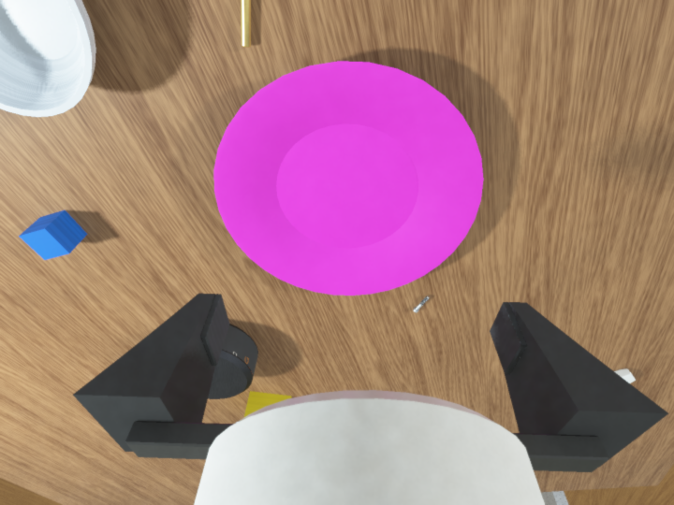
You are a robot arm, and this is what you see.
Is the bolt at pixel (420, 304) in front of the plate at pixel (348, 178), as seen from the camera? no
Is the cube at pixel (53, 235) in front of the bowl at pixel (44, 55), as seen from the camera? no
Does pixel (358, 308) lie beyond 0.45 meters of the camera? no
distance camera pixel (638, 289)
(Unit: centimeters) 28.9 centimeters
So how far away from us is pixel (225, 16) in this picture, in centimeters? 17.9 centimeters
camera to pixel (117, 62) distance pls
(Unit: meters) 0.194 meters
